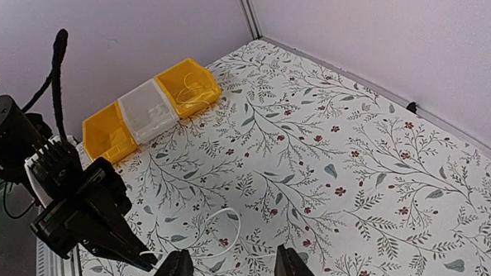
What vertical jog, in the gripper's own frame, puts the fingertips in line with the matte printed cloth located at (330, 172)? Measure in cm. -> down 18.6
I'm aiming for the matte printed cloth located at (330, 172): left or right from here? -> right
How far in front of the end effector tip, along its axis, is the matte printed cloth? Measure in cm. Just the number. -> 30.1
